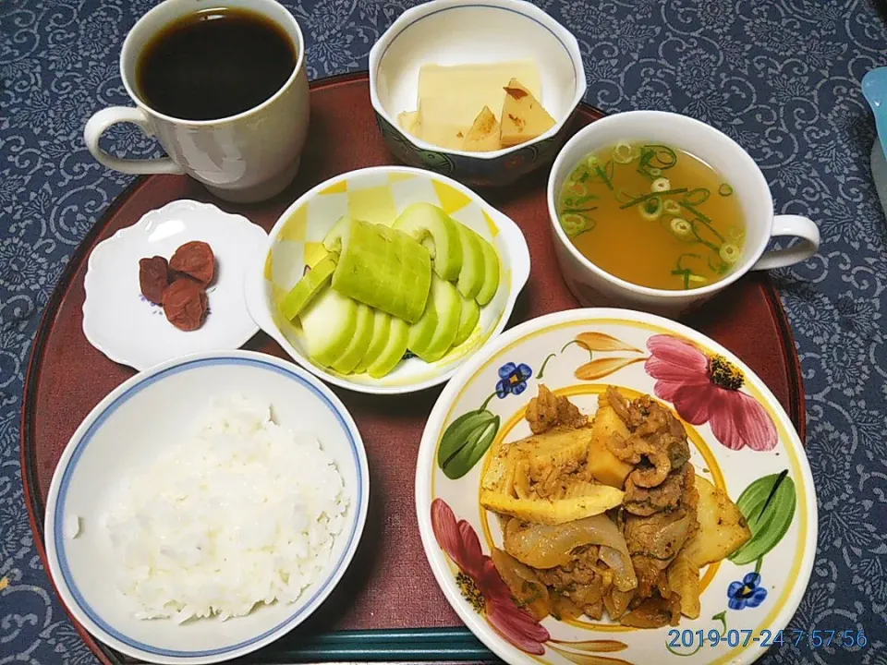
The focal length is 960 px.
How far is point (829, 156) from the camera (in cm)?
51.1
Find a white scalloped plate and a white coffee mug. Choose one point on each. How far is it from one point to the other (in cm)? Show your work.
White scalloped plate: pixel (148, 320), depth ≈ 43.8 cm
White coffee mug: pixel (718, 159), depth ≈ 43.9 cm
Difference in the image plane ≈ 27.2 cm
Depth difference = 43.9 - 43.8 = 0.1 cm
Total distance = √(difference in the image plane² + depth difference²) = √(27.2² + 0.1²) = 27.2 cm
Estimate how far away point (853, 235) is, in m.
0.49
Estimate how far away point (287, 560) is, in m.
0.38
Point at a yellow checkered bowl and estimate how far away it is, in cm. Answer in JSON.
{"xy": [381, 208], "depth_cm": 44.6}
